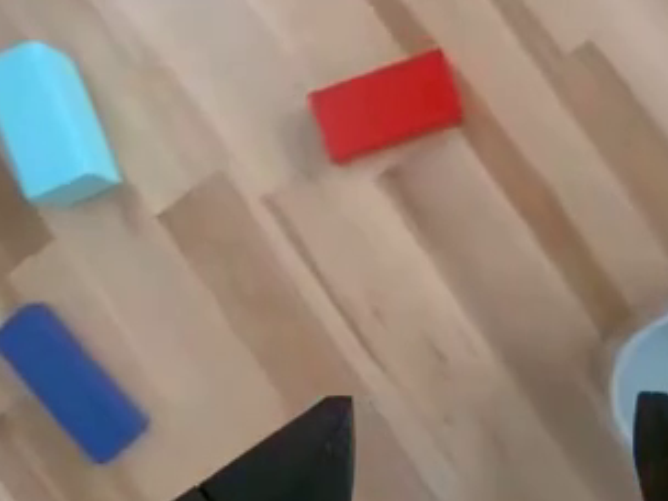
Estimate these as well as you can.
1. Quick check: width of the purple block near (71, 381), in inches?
Close to 1.1 in.
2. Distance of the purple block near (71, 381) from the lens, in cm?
That's 31.3 cm.
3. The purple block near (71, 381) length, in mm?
Looks like 78 mm.
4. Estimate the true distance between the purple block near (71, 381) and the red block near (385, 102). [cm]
18.5 cm
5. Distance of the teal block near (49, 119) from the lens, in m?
Maybe 0.294 m.
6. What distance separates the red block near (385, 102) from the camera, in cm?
It's 30.5 cm away.
